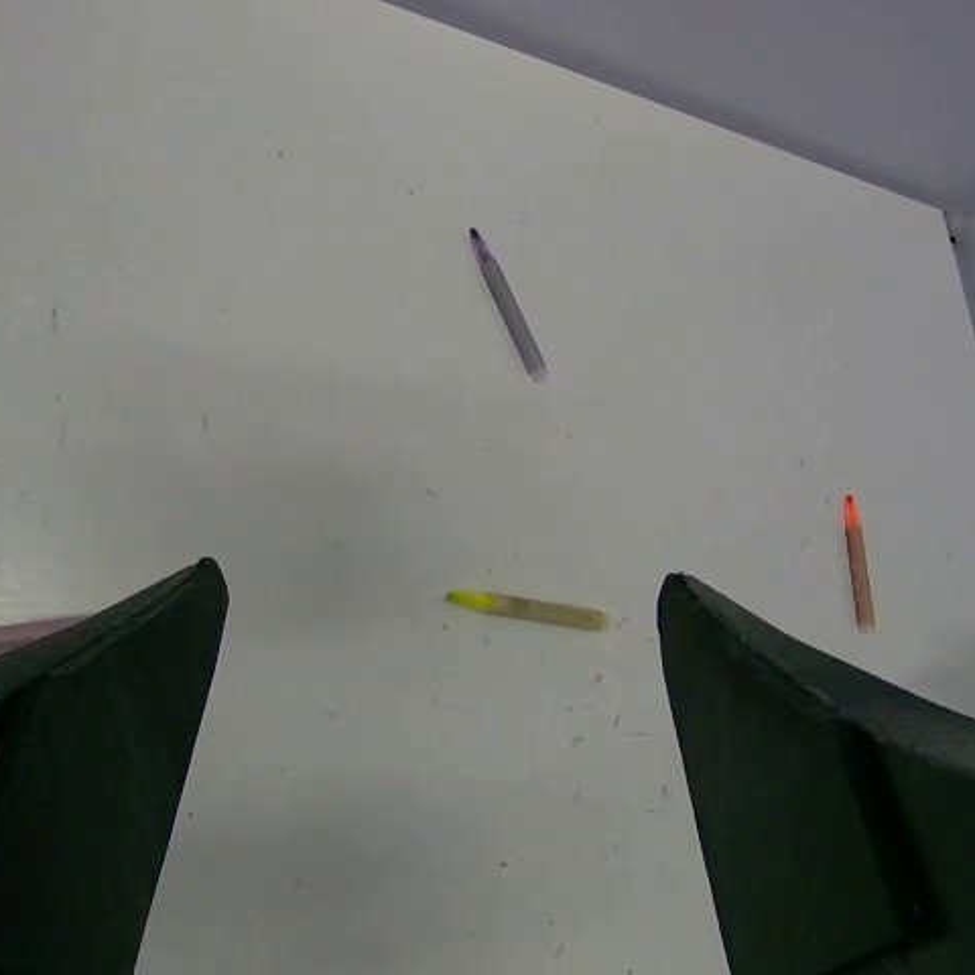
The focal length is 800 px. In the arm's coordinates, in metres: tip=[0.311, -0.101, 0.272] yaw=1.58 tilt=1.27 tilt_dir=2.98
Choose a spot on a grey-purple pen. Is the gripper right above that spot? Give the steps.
Grey-purple pen: pixel (496, 279)
Spot straight below the gripper: (192, 695)
Offset right in the picture ≈ 0.149 m
Offset up in the picture ≈ 0.266 m
Picture right, in the arm's axes = (cos(yaw), sin(yaw)) = (cos(1.58), sin(1.58)) = (-0.009, 1.000)
Picture up, in the arm's axes = (-sin(yaw), cos(yaw)) = (-1.000, -0.009)
Move = offset right × picture right + offset up × picture up = 0.149 × (-0.009, 1.000) + 0.266 × (-1.000, -0.009) = (-0.267, 0.147) m
Target = tip + move = (0.311, -0.101) + (-0.267, 0.147) = (0.044, 0.046) m
Length of the move = √((-0.267)² + 0.147²) = 0.305 m
Lined up (within 0.02 m)? 0.305 ≥ 0.02, so no
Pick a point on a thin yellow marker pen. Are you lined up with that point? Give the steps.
Thin yellow marker pen: pixel (496, 604)
Spot straight below the gripper: (192, 695)
Offset right in the picture ≈ 0.157 m
Offset up in the picture ≈ 0.060 m
Picture right, in the arm's axes = (cos(yaw), sin(yaw)) = (cos(1.58), sin(1.58)) = (-0.009, 1.000)
Picture up, in the arm's axes = (-sin(yaw), cos(yaw)) = (-1.000, -0.009)
Move = offset right × picture right + offset up × picture up = 0.157 × (-0.009, 1.000) + 0.060 × (-1.000, -0.009) = (-0.061, 0.156) m
Target = tip + move = (0.311, -0.101) + (-0.061, 0.156) = (0.250, 0.055) m
Length of the move = √((-0.061)² + 0.156²) = 0.168 m
Lined up (within 0.02 m)? 0.168 ≥ 0.02, so no
